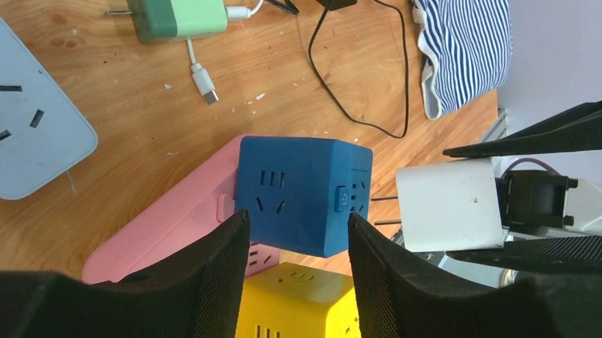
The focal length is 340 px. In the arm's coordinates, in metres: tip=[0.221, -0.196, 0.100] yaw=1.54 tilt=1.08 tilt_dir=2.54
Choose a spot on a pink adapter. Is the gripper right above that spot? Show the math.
Pink adapter: pixel (190, 211)
Spot straight below the gripper: (235, 202)
Error right in the picture ≈ -0.025 m
Error up in the picture ≈ -0.003 m
Picture right, in the arm's axes = (cos(yaw), sin(yaw)) = (cos(1.54), sin(1.54)) = (0.031, 1.000)
Picture up, in the arm's axes = (-sin(yaw), cos(yaw)) = (-1.000, 0.031)
Move = error right × picture right + error up × picture up = -0.025 × (0.031, 1.000) + (-0.003) × (-1.000, 0.031) = (0.002, -0.025) m
New position = tip + move = (0.221, -0.196) + (0.002, -0.025) = (0.223, -0.221) m
Distance to move = √(0.002² + (-0.025)²) = 0.025 m
Lined up (within 0.02 m)? 0.025 ≥ 0.02, so no
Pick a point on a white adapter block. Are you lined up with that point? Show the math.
White adapter block: pixel (29, 134)
Spot straight below the gripper: (235, 202)
Error right in the picture ≈ -0.088 m
Error up in the picture ≈ 0.032 m
Picture right, in the arm's axes = (cos(yaw), sin(yaw)) = (cos(1.54), sin(1.54)) = (0.031, 1.000)
Picture up, in the arm's axes = (-sin(yaw), cos(yaw)) = (-1.000, 0.031)
Move = error right × picture right + error up × picture up = -0.088 × (0.031, 1.000) + 0.032 × (-1.000, 0.031) = (-0.035, -0.087) m
New position = tip + move = (0.221, -0.196) + (-0.035, -0.087) = (0.186, -0.283) m
Distance to move = √((-0.035)² + (-0.087)²) = 0.094 m
Lined up (within 0.02 m)? 0.094 ≥ 0.02, so no
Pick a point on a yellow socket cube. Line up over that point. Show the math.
Yellow socket cube: pixel (299, 306)
Spot straight below the gripper: (235, 202)
Error right in the picture ≈ 0.015 m
Error up in the picture ≈ -0.051 m
Picture right, in the arm's axes = (cos(yaw), sin(yaw)) = (cos(1.54), sin(1.54)) = (0.031, 1.000)
Picture up, in the arm's axes = (-sin(yaw), cos(yaw)) = (-1.000, 0.031)
Move = error right × picture right + error up × picture up = 0.015 × (0.031, 1.000) + (-0.051) × (-1.000, 0.031) = (0.051, 0.013) m
New position = tip + move = (0.221, -0.196) + (0.051, 0.013) = (0.272, -0.183) m
Distance to move = √(0.051² + 0.013²) = 0.053 m
Lined up before the move (within 0.02 m)? 0.053 ≥ 0.02, so no
